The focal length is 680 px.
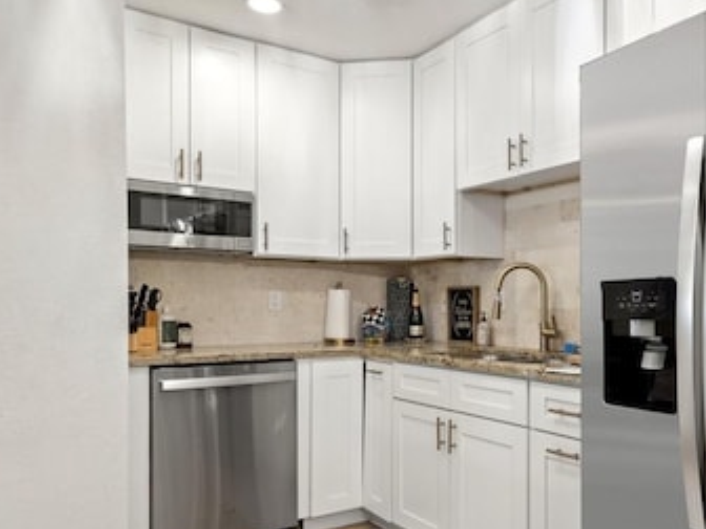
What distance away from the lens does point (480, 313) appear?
145 inches

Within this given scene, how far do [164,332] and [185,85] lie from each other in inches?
46.9

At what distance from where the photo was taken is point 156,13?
347 centimetres

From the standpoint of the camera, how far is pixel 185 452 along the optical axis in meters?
3.07

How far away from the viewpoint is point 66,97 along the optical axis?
2908 millimetres

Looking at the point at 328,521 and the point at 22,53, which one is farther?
the point at 328,521

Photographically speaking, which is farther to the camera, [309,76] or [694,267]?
[309,76]

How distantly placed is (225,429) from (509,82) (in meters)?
1.99

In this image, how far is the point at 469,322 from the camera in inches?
148

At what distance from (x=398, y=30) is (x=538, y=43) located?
83cm

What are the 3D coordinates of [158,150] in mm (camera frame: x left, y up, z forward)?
(868, 513, 3428)

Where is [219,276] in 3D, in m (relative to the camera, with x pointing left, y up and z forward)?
(0.69, -0.08, 3.87)

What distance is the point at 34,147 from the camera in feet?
9.32

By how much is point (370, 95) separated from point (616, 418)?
2.65m

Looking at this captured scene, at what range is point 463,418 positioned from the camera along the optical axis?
8.87 ft

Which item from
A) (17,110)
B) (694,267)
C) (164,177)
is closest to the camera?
(694,267)

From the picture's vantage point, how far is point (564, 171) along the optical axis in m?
2.85

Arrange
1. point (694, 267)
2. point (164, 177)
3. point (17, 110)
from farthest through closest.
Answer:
point (164, 177) → point (17, 110) → point (694, 267)

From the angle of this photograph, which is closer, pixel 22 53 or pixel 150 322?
pixel 22 53

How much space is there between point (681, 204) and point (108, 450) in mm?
2385

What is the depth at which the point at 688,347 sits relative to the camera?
54.6 inches

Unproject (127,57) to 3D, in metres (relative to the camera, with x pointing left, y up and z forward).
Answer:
(0.98, 0.91, 3.40)

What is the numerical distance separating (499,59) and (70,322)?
2.10 m
